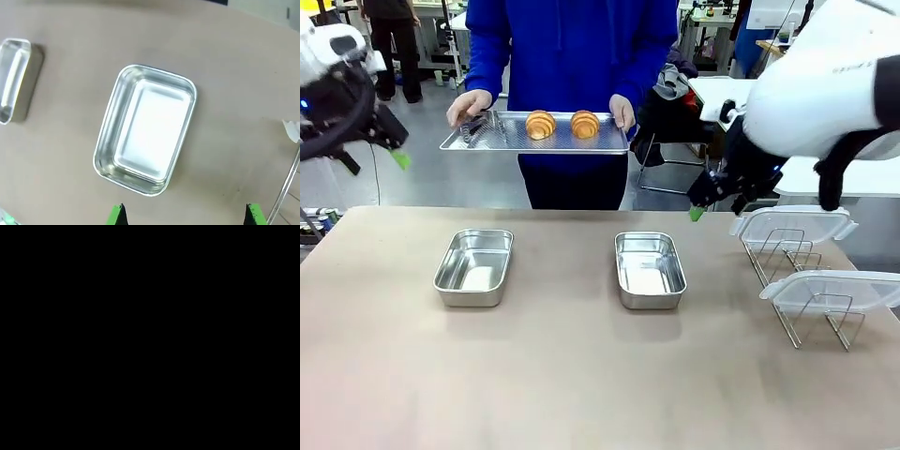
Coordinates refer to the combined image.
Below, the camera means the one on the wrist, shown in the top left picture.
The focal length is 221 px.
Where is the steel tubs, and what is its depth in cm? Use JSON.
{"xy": [150, 126], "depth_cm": 37.2}
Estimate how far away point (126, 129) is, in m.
0.379
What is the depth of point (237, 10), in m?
0.337
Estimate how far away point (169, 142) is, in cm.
36.8
